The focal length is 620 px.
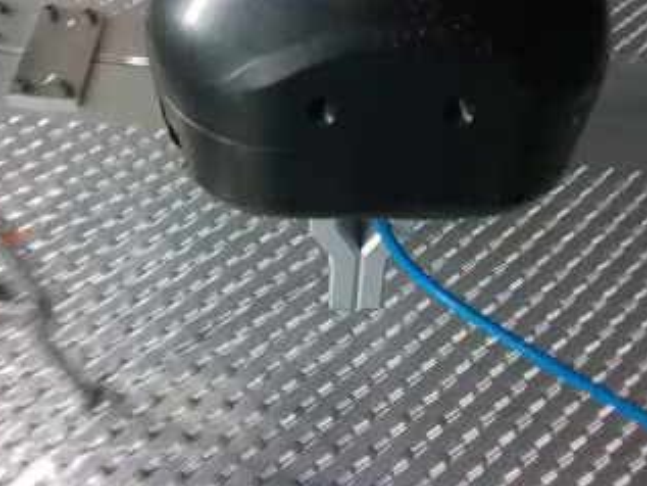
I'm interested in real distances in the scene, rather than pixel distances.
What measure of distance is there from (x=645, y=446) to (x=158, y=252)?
305 millimetres

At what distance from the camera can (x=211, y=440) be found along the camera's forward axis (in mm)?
328

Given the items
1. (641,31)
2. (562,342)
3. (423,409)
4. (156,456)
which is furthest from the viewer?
(641,31)

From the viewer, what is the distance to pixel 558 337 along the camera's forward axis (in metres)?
0.378

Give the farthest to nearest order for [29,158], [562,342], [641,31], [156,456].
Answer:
1. [641,31]
2. [29,158]
3. [562,342]
4. [156,456]

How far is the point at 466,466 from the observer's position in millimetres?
332

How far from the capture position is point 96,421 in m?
0.328

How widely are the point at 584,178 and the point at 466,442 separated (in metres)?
0.217

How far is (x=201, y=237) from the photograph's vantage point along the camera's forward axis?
1.293 feet

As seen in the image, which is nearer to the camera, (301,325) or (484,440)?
(484,440)

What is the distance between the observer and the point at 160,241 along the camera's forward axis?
1.278 feet

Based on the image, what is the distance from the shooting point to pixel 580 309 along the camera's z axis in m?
0.390

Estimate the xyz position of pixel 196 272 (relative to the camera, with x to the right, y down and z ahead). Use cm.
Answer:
(-7.8, 1.8, 38.1)

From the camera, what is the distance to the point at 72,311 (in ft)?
1.180

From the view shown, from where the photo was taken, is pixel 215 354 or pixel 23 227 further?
pixel 23 227

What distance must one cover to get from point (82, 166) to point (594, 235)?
1.138 ft

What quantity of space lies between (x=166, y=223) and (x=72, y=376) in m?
0.116

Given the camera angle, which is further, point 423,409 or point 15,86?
point 15,86

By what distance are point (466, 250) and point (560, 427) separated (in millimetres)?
121

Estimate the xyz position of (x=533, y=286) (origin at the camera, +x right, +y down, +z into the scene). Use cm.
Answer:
(13.3, 2.8, 39.6)

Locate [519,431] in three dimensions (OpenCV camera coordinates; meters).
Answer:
(0.109, 0.105, 0.345)

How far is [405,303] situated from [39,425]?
0.711 ft

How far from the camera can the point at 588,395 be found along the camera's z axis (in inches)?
14.16
